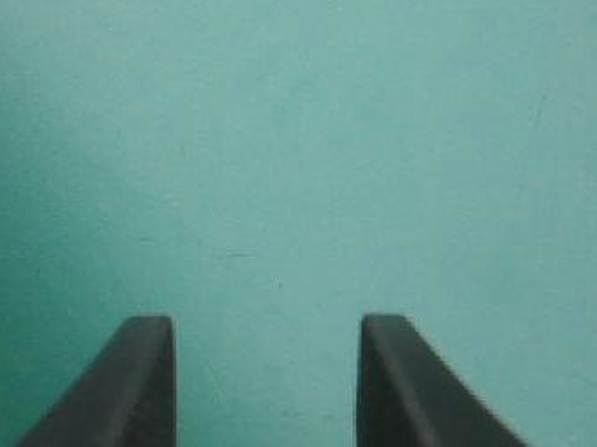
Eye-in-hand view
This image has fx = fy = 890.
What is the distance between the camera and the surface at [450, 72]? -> 44.4 cm
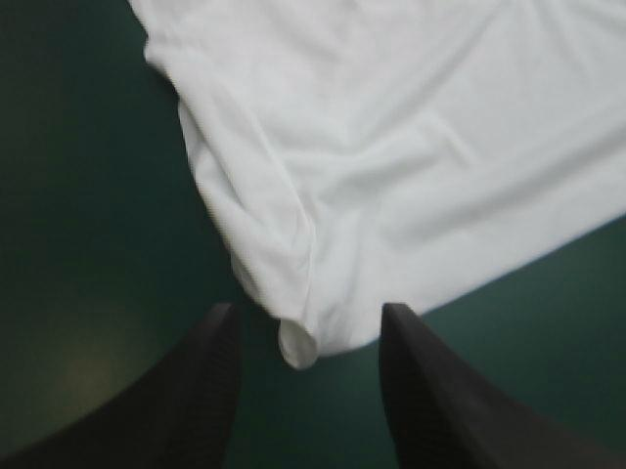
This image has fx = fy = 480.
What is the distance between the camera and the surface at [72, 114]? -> 32.7 cm
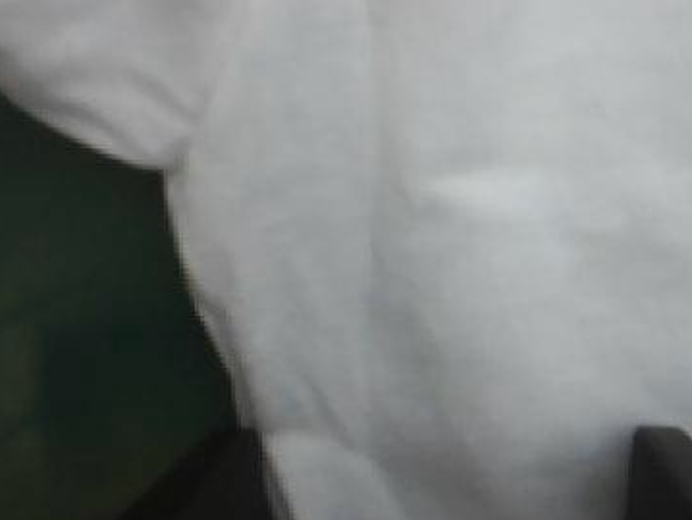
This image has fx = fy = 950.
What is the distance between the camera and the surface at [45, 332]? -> 12.4 cm
